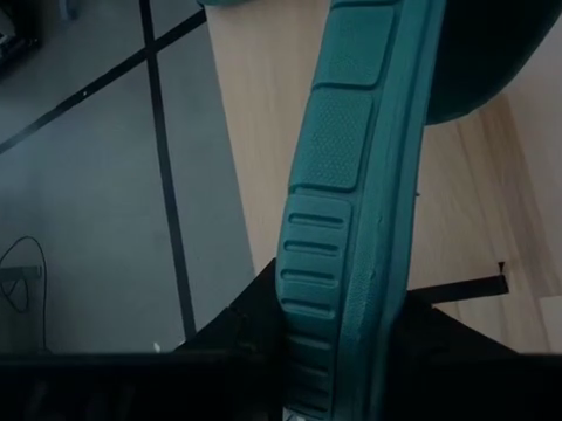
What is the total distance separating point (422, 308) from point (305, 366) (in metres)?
0.026

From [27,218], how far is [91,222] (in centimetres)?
66.4

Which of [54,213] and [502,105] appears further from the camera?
[54,213]

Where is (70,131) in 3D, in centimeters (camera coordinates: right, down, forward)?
(-125.2, -47.1, 226.0)

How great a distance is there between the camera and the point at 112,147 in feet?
6.733

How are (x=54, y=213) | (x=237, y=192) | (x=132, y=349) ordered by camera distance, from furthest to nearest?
(x=54, y=213) → (x=132, y=349) → (x=237, y=192)

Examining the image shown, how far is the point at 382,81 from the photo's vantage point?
0.076 meters

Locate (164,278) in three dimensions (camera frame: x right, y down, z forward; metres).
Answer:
(-0.550, 0.324, 1.793)

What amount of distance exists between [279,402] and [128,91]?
87.24 inches

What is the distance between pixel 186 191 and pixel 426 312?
5.779ft

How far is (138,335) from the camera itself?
1845 mm

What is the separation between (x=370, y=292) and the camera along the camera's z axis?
7.0 cm

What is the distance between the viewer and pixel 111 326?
1.948 meters

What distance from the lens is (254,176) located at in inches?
14.07

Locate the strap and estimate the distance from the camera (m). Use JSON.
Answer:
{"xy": [334, 339], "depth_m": 0.072}

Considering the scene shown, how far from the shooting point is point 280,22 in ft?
1.153

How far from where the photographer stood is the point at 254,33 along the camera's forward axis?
1.203ft

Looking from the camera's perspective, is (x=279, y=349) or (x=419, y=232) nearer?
(x=279, y=349)
